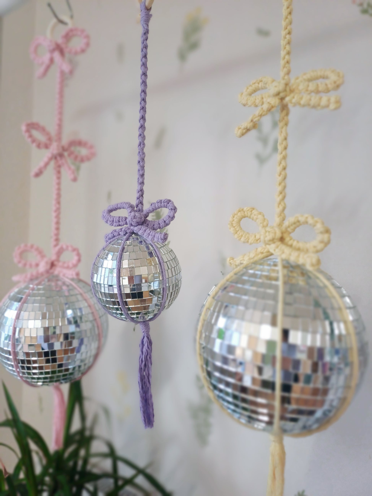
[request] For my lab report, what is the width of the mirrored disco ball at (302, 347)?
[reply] About 10.0 centimeters, judging by the image.
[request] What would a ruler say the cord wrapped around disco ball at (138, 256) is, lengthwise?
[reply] 32.0 centimeters, roughly.
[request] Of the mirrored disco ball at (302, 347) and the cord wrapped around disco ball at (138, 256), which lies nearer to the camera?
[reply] That would be the mirrored disco ball.
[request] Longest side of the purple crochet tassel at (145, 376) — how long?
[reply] It's about 8.4 centimeters long.
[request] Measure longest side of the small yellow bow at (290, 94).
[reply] It's 6.8 centimeters long.
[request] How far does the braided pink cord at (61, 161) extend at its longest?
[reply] Roughly 40.0 centimeters.
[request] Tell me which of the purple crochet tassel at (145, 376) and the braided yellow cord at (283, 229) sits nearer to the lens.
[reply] The braided yellow cord is nearer.
